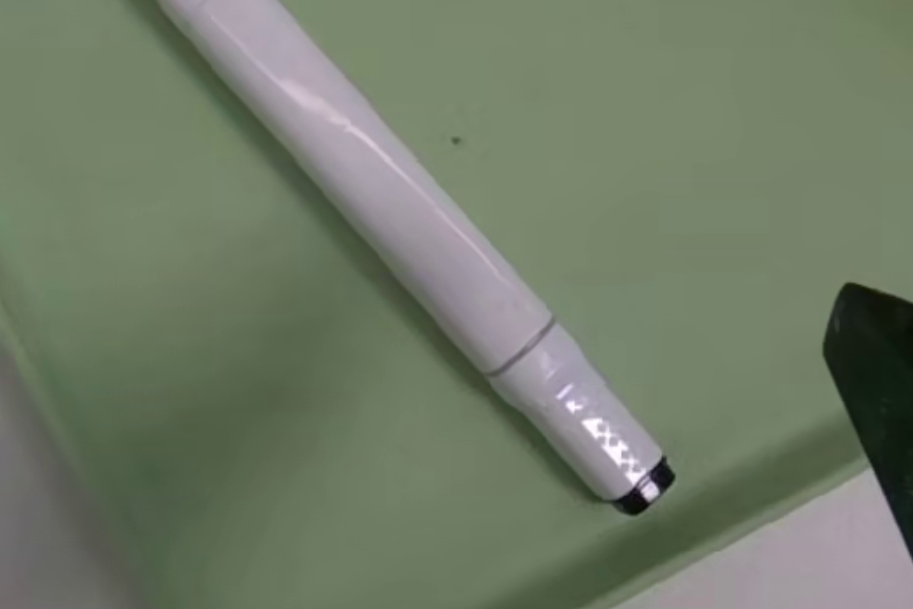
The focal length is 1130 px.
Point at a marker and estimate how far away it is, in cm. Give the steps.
Position in the image: (351, 143)
Endpoints: (327, 198), (397, 138)
Size in pixels = √((397 − 327)² + (198 − 138)²) = 92 px
Actual size ≈ 1.6 cm
Depth = focal length × actual size ÷ size in pixels = 1130 × 1.6 ÷ 92 = 19.7 cm
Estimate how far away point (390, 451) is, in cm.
21.0
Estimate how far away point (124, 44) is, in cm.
20.4
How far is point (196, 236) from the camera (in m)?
0.21
